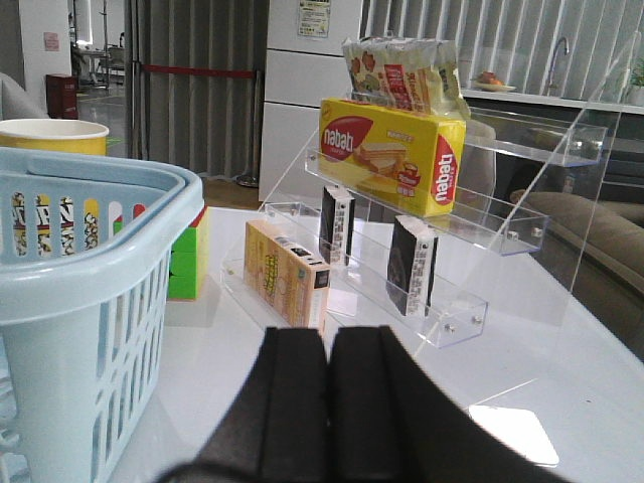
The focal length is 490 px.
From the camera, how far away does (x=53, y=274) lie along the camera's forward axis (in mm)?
203

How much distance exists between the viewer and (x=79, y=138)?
537 millimetres

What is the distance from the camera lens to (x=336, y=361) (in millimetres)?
100

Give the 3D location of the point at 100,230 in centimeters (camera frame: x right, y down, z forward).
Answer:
(-17.7, 0.1, 40.4)

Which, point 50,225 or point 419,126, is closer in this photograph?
point 50,225

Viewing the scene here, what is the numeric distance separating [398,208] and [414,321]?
123 millimetres

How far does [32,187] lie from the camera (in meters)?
0.394

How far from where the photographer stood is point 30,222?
1.323ft

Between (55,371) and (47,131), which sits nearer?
(55,371)

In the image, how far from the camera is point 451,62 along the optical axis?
482mm

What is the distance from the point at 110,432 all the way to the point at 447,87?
413 mm

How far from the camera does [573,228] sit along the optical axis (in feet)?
1.399

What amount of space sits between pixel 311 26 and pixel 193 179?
115.64 inches

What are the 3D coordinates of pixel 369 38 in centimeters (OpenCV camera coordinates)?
(5.7, -21.4, 55.7)

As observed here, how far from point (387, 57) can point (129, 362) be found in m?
0.381

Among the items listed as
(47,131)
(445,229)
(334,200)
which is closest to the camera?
(445,229)

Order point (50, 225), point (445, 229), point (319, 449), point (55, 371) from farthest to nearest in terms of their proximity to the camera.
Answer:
point (445, 229)
point (50, 225)
point (55, 371)
point (319, 449)

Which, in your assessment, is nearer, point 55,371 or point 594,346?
point 55,371

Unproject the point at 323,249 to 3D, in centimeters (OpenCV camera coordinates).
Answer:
(0.5, 2.0, 52.1)

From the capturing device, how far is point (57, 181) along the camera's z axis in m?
0.393

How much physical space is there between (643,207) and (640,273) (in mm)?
692

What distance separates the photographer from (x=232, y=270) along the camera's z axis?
61.9 centimetres

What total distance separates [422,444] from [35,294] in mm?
177
